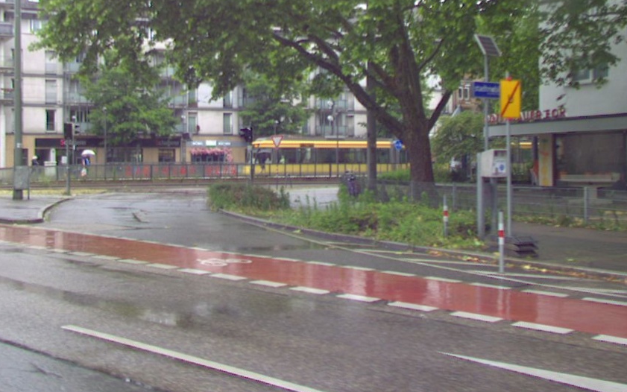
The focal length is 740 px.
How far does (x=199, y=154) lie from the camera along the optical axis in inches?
2968

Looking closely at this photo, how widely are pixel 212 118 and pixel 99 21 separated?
179 feet

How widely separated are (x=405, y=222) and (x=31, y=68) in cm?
6067

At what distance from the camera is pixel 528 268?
11.2 metres

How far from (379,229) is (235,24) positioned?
14.3 metres

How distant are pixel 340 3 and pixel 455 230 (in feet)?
31.3

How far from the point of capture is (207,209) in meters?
28.5

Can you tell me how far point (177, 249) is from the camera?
14.0 metres

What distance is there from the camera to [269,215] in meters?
23.3

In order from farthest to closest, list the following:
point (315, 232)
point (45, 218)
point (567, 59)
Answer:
point (567, 59), point (45, 218), point (315, 232)

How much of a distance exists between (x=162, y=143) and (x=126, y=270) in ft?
211

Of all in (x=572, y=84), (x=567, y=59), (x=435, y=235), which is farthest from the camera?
(x=567, y=59)

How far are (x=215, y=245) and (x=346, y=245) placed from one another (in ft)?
10.2

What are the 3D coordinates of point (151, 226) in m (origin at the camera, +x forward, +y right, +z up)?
(19.36, -4.30, -0.80)

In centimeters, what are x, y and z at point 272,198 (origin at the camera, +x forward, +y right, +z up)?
(2499, -142, -8)

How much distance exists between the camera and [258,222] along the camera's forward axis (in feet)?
67.1

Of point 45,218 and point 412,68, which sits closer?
point 45,218

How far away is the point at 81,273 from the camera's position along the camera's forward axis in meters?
10.4

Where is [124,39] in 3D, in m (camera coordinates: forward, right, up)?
(23.79, -6.23, 5.00)

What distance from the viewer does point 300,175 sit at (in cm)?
5249

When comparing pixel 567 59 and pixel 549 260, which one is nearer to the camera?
pixel 549 260

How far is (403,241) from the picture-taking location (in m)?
14.7

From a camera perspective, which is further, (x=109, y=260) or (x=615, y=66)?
(x=615, y=66)
